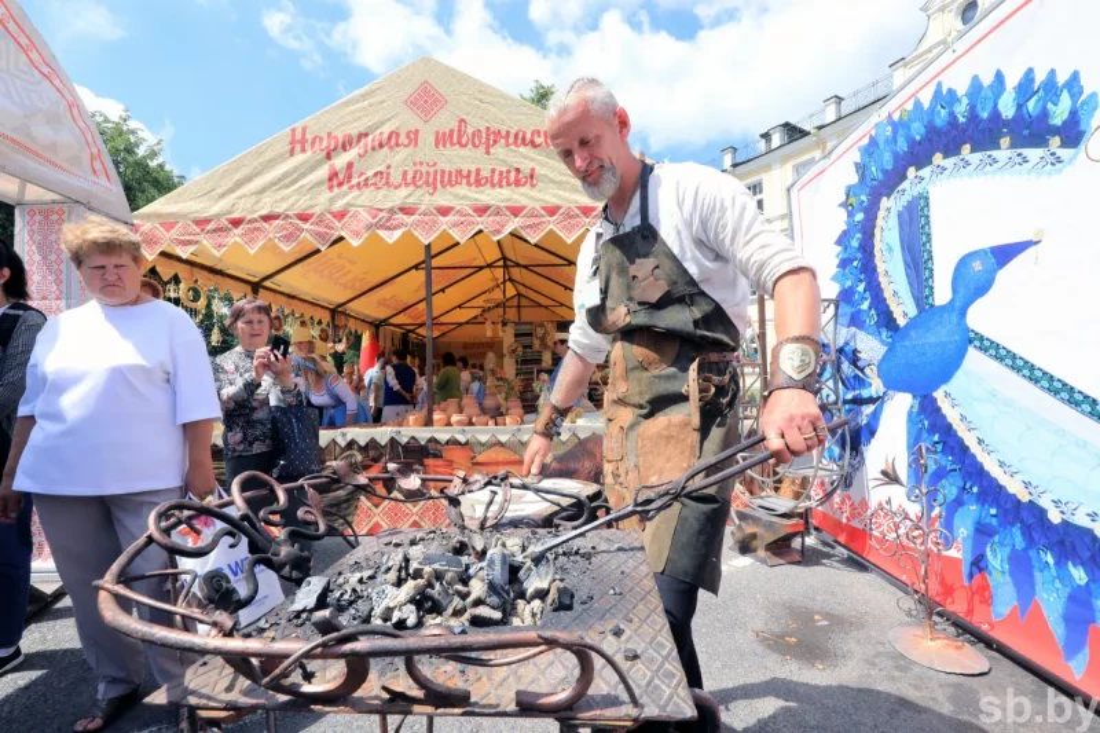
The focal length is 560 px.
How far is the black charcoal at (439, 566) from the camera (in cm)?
142.6
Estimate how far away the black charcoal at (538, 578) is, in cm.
136.1
